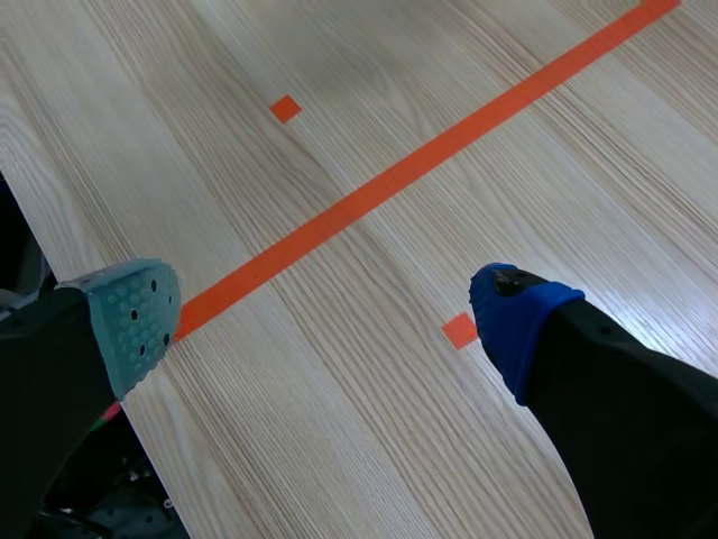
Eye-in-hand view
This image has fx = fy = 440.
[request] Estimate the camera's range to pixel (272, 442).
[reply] roughly 27.4 cm
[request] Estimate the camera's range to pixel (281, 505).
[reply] roughly 26.3 cm
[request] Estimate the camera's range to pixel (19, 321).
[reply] roughly 8.0 cm
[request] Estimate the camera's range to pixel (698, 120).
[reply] roughly 33.4 cm
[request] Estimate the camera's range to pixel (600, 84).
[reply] roughly 34.6 cm
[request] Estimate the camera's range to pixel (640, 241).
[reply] roughly 30.5 cm
